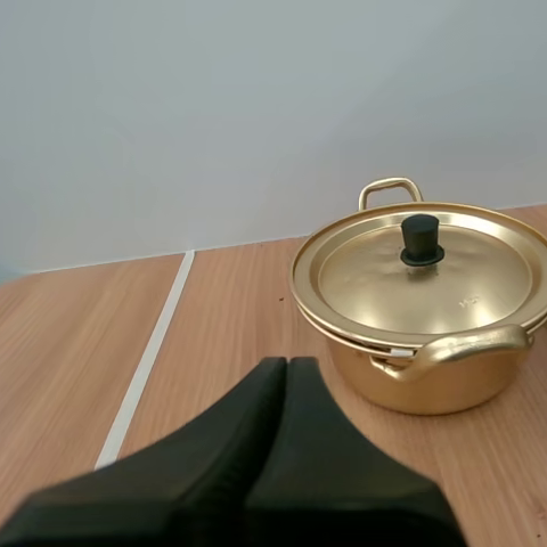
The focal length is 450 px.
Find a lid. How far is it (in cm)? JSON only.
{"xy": [403, 274], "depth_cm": 27.1}
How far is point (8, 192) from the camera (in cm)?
45.2
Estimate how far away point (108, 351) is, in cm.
36.6
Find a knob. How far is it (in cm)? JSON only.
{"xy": [421, 251], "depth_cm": 27.3}
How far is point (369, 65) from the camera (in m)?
0.41
